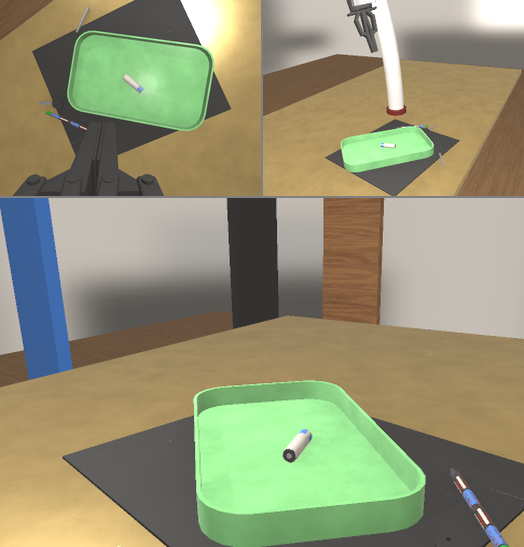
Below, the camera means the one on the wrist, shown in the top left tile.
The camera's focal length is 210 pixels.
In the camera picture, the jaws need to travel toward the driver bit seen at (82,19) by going up.
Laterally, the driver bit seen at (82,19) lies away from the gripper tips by 2.7 inches left.
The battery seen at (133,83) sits 12.3 inches from the gripper's fingertips.
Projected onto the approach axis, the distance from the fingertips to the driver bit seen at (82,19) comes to 14.6 inches.
